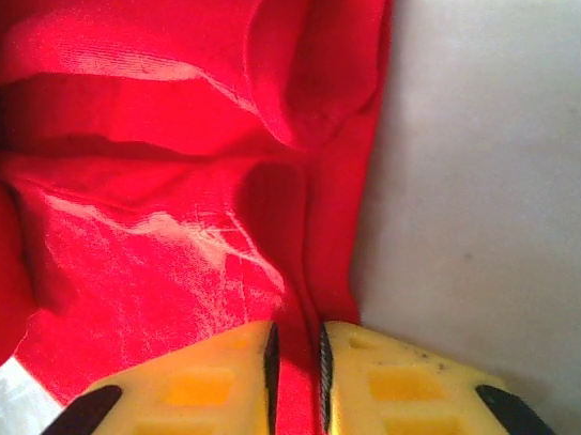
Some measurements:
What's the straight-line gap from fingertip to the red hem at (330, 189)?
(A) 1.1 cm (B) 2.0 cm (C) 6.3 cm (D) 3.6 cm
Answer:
(D)
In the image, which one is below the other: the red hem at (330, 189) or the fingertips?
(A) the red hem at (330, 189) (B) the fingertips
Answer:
(B)
